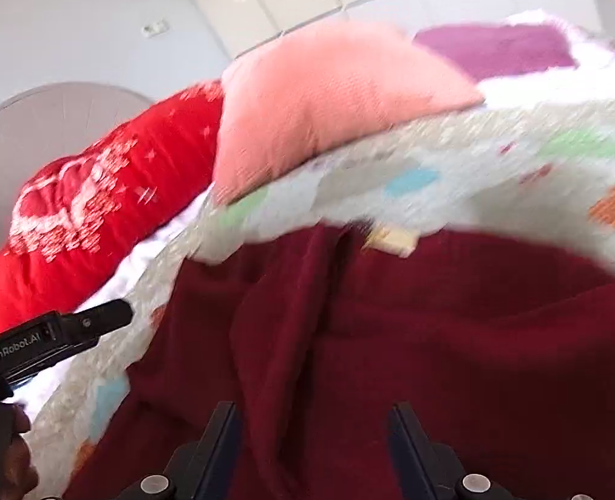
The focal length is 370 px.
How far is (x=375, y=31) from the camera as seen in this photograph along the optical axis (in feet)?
1.675

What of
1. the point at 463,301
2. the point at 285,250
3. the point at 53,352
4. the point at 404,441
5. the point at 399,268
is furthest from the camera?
the point at 285,250

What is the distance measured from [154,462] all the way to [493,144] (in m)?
0.422

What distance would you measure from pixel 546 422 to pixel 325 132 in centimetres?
44.9

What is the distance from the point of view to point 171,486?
0.066 metres

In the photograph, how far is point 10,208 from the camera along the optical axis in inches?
45.41

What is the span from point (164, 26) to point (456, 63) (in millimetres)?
1893

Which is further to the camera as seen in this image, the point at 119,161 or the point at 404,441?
the point at 119,161

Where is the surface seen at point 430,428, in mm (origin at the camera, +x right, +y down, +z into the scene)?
(59, 82, 156)

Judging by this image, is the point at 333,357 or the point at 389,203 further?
the point at 389,203

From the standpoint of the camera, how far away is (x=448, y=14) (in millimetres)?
1479

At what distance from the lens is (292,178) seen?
1.636 feet

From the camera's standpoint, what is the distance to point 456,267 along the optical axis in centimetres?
23.5

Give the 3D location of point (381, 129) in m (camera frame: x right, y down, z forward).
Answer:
(0.101, -0.170, 0.498)

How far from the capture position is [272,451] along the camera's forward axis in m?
0.178

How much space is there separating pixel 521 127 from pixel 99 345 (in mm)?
566

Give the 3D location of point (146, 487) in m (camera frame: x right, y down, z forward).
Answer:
(-0.036, 0.051, 0.065)

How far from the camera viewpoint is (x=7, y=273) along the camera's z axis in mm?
491

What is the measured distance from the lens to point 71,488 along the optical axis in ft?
0.725

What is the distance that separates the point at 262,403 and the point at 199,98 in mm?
714

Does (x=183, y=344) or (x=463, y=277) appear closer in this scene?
(x=463, y=277)

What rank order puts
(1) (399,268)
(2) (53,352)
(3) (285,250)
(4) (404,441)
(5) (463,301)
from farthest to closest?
(3) (285,250) > (1) (399,268) > (5) (463,301) > (2) (53,352) > (4) (404,441)

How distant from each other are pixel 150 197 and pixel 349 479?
592 millimetres
